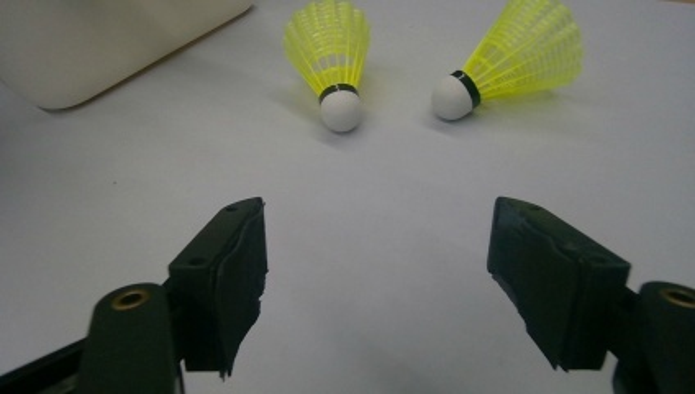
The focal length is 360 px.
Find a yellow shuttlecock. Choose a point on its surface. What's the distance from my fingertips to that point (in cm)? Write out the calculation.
Where the fingertips would meet: at (375, 217), depth ≈ 11.2 cm
Yellow shuttlecock: at (327, 30), depth ≈ 22.9 cm
Forward = object depth − fingertip depth = 22.9 − 11.2 = 11.7 cm
Right of the fingertips ≈ -2.2 cm
Down from the fingertips ≈ -11.4 cm
Total distance = √(forward² + right² + down²) = √(11.7² + (-2.2)² + (-11.4)²) = 16.5 cm
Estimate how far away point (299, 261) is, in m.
0.175
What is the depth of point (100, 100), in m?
0.301
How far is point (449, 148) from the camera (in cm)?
21.4
